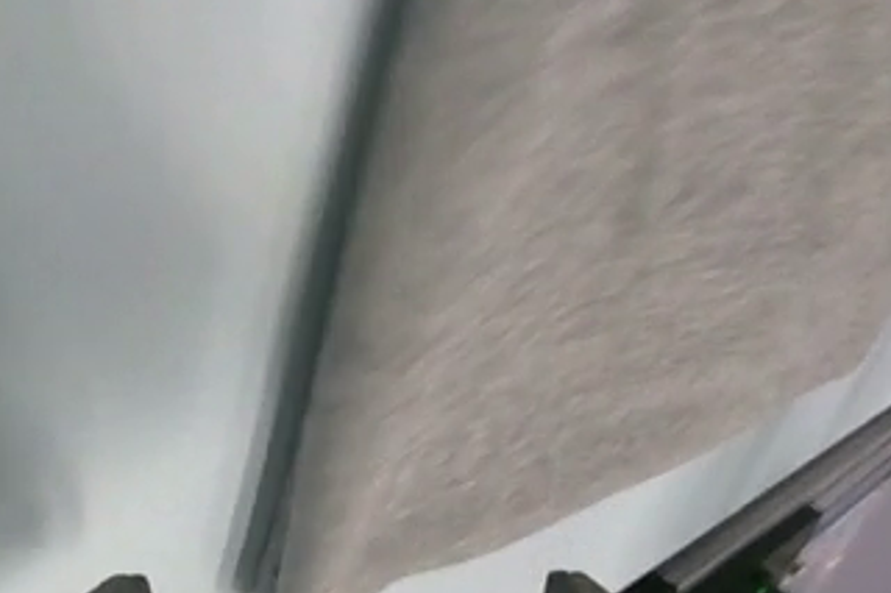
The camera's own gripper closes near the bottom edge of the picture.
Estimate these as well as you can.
Q: Quick one: lateral offset from the jaws to the grey cloth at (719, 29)?
A. left by 66 mm
B. right by 66 mm
A: B. right by 66 mm
Q: How far is it, along the gripper's heading, from the fingertips to the grey cloth?
A. 59 mm
B. 96 mm
C. 36 mm
A: B. 96 mm
